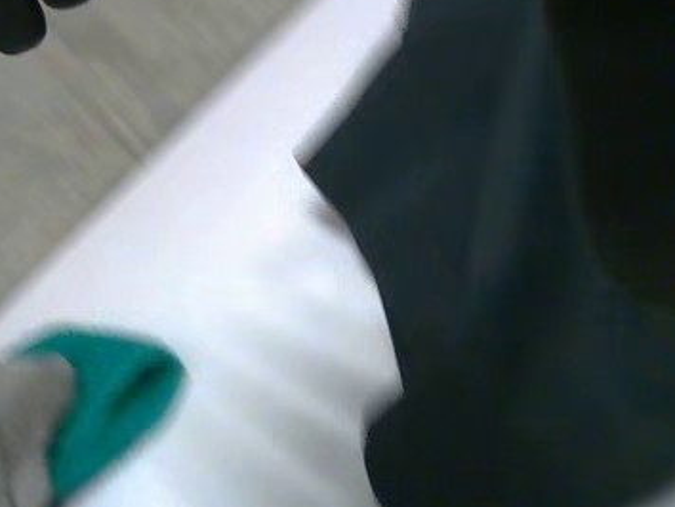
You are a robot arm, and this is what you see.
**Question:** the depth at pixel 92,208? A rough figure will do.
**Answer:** 639 mm

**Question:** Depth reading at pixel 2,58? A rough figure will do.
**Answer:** 558 mm

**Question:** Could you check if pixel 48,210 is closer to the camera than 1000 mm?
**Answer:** yes

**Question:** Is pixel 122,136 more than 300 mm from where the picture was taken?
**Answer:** yes

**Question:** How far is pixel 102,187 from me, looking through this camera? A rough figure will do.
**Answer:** 639 mm

